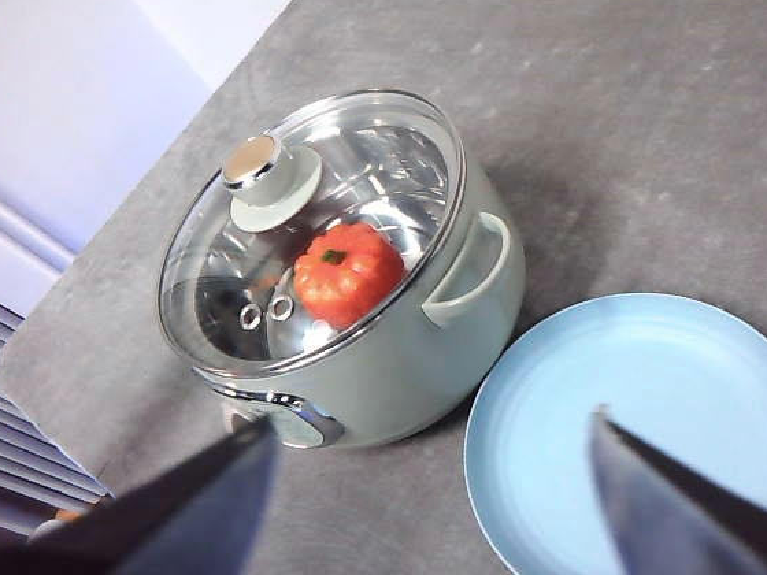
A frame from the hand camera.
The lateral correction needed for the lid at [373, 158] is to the left.
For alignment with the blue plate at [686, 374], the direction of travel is right.
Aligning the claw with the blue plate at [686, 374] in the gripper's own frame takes 158 mm right and 105 mm down.
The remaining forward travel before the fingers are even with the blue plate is 230 mm.
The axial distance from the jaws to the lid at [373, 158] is 373 mm.
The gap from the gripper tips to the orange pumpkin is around 296 mm.
